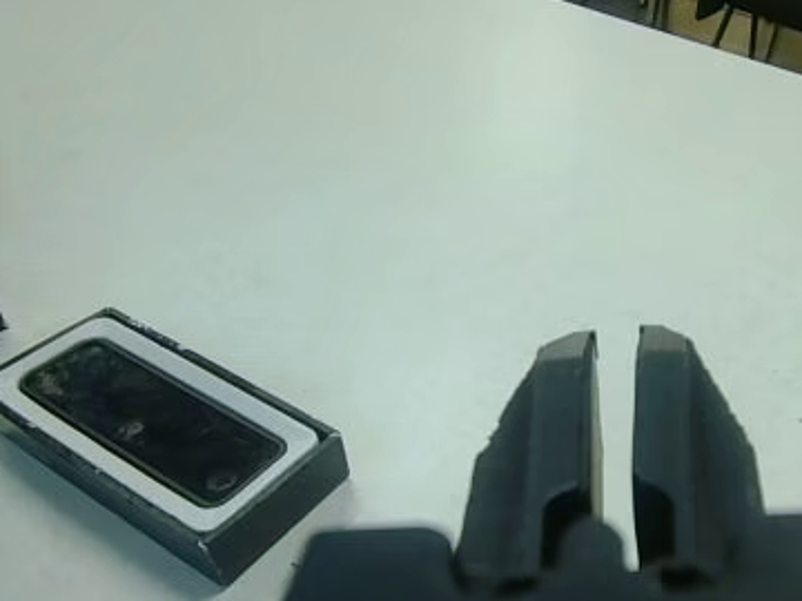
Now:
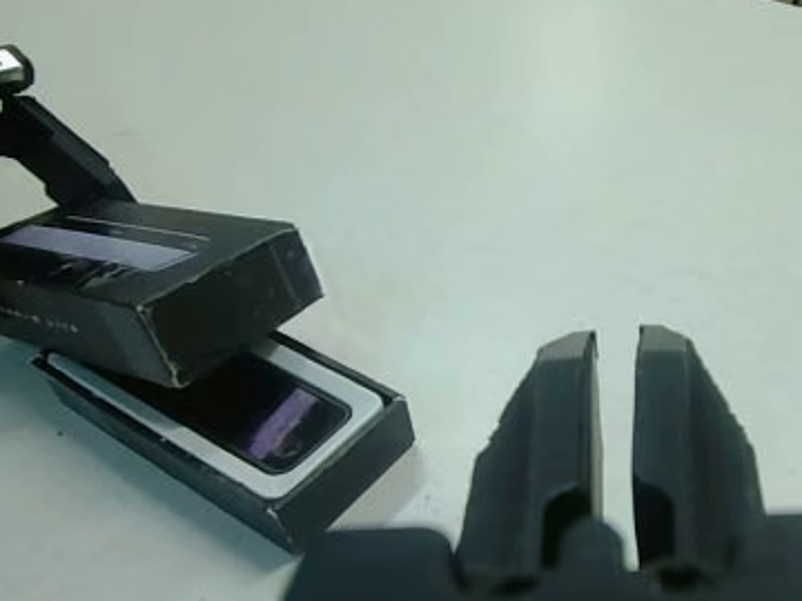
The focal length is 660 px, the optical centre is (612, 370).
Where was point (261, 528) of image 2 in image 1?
[191, 560]
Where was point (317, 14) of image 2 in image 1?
[274, 41]
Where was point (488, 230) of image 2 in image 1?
[434, 266]
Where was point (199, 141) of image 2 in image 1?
[147, 166]
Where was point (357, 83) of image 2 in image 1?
[311, 113]
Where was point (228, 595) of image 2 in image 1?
out of view
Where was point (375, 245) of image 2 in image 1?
[321, 278]
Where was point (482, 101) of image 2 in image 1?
[435, 137]
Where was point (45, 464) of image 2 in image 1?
out of view
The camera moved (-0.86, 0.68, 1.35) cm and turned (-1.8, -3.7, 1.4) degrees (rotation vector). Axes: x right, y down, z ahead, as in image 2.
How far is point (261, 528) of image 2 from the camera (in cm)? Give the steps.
Same point in image 1: (191, 560)
Lens distortion: small
With the camera's turn undone = (191, 560) rotated by (1.8, 3.7, -1.4) degrees = (256, 540)
Disparity in y = 540 - 528 = 12 px
Pixels from centre = 540 - 370 = 170 px
Depth = (focal length * move down - pixels from centre * move ahead) / disparity = (660 * 0.68 - 170 * 1.35) / 12 = (448.8 - 229.5) / 12 = 219.3 / 12 = 18.3 cm
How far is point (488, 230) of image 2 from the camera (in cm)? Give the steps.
Same point in image 1: (434, 266)
Lens distortion: small
With the camera's turn undone = (434, 266) rotated by (1.8, 3.7, -1.4) degrees = (475, 250)
Disparity in y = 250 - 230 = 20 px
Pixels from centre = 250 - 370 = -120 px
Depth = (focal length * move down - pixels from centre * move ahead) / disparity = (660 * 0.68 - (-120) * 1.35) / 20 = (448.8 - (-162)) / 20 = 610.8 / 20 = 30.5 cm
